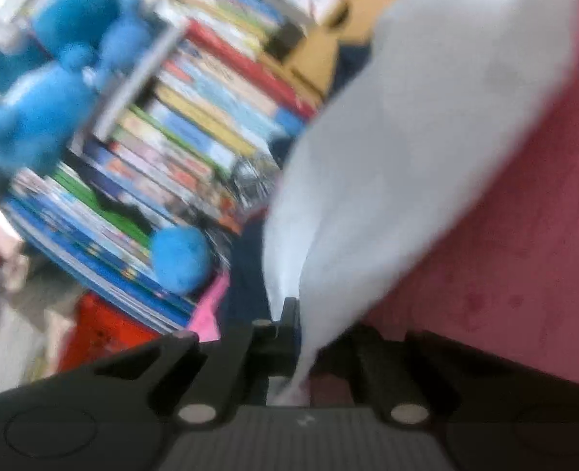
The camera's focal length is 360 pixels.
Who's closer to the camera, the point at (314,466) or the point at (204,182)?
[1] the point at (204,182)
[2] the point at (314,466)
2
Who's closer to the camera, the point at (81,266) or the point at (185,135)?
[1] the point at (185,135)
[2] the point at (81,266)
2
How far away does the point at (127,208) sit from the point where this was shot?
[1] 22.4 in
[2] 31.6 in
[3] 15.9 in
[4] 11.3 in
3
How far is the point at (127,208) away from the point at (314,466)?
[1] 16.3 in
[2] 27.1 in
1
Looking at this photo, what's the depth of the point at (146,256)?
[1] 22.5 in
[2] 11.4 in
[3] 16.0 in
[4] 31.6 in
3
Estimate the true distance between the point at (129,249) and the point at (81,266).
[1] 2.5 in
[2] 1.6 in
[3] 3.9 in
1
how far away is the point at (146,256) from the point at (185,135)
[1] 6.6 in
[2] 2.8 in
[3] 10.0 in
[4] 4.3 in
1
